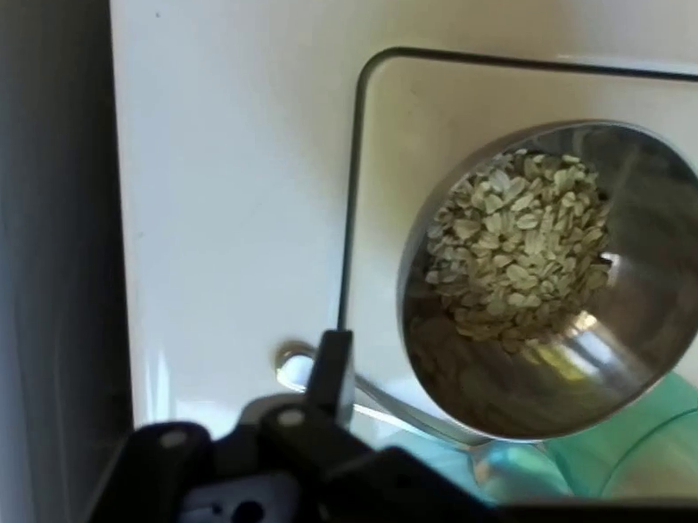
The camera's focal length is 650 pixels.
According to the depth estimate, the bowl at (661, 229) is 0.242 m from the camera.
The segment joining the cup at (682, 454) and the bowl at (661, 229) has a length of 0.086 m.
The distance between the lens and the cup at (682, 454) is 0.234 m.
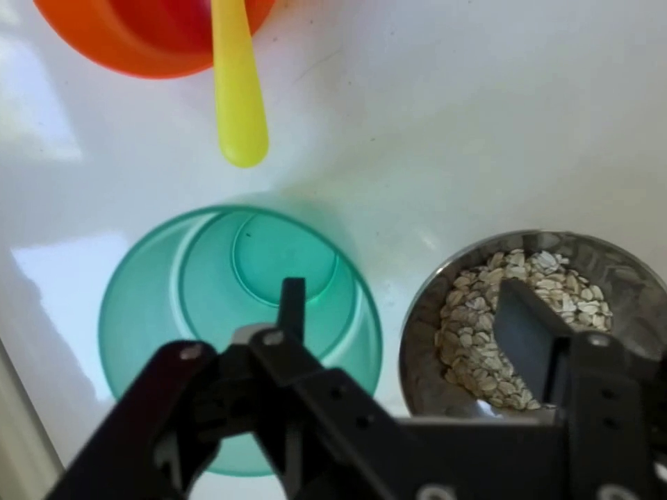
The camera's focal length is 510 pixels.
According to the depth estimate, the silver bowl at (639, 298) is 0.235 m from the camera.
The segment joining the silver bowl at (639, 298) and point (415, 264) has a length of 0.106 m.
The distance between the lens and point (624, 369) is 0.113 m.
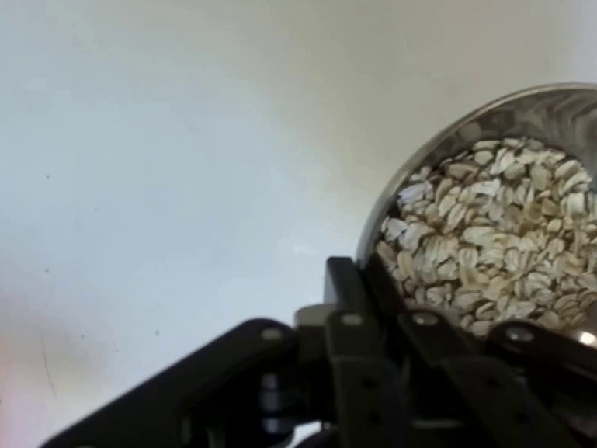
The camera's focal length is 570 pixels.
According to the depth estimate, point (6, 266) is 0.228 m from the camera.
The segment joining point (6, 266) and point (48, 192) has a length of 0.036 m.
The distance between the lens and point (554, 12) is 0.259 m.
